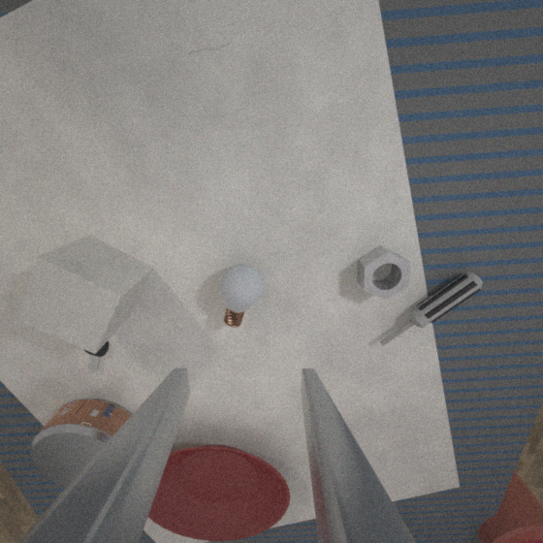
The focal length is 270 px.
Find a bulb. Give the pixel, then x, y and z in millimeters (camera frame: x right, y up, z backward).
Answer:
[239, 291], at (-21, -13, -181)

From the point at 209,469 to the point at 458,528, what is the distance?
0.327 metres

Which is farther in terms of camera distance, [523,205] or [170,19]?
[523,205]

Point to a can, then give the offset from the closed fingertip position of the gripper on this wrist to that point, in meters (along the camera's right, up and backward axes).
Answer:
(76, 437), offset (-0.153, -0.098, -0.126)

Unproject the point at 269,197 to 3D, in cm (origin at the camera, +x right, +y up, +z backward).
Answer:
(-0.2, 5.1, -18.8)

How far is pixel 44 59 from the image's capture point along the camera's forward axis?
0.158 metres

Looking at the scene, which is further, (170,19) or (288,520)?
(288,520)

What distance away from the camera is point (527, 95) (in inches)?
6.58

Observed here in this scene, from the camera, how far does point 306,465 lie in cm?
29.5

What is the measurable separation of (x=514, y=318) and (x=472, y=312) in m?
0.037

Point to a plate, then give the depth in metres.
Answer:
[218,494], 0.306 metres

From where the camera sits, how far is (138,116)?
0.170 metres

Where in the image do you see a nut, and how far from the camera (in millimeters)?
[389,281], 205 millimeters

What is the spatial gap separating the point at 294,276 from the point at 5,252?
21.7 cm

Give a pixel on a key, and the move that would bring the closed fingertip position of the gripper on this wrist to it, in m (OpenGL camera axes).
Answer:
[97, 357], offset (-0.141, -0.034, -0.134)

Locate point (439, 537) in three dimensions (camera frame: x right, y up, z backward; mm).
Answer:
(217, -344, -351)

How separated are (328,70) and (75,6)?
0.475 feet

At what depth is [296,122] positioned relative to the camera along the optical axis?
171 millimetres

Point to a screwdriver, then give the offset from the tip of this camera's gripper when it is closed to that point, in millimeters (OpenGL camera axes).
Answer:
(440, 303), offset (137, 17, -104)

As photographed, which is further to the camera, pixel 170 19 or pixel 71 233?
pixel 71 233

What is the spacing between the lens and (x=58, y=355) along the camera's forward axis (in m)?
0.238

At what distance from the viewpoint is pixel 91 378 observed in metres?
0.248

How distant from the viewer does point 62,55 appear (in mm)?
158
